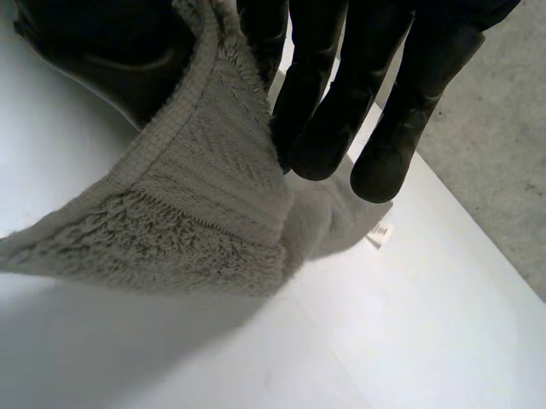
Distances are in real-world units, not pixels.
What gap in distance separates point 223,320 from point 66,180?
0.392ft

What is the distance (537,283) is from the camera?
609mm

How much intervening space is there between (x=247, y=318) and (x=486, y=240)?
58.2 centimetres

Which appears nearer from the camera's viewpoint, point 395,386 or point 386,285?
point 395,386

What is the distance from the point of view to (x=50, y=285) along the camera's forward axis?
15.2 cm

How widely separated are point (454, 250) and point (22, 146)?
50.3 centimetres

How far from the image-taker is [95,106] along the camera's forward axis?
9.06 inches

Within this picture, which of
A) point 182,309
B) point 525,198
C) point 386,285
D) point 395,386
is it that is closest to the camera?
point 182,309

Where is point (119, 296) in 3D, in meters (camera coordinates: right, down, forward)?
(-0.075, 0.047, 0.166)

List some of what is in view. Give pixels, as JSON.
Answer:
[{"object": "cloth", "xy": [205, 205]}]

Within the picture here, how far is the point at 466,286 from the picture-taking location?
16.72 inches

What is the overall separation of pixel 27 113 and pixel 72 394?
158 mm

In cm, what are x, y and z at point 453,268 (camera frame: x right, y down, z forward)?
(23.7, 8.7, 43.2)

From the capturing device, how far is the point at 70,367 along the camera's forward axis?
14.1 cm

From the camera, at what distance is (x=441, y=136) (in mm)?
646

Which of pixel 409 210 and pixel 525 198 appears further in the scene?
pixel 525 198

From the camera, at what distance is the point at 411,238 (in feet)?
1.341

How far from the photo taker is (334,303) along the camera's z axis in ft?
0.845
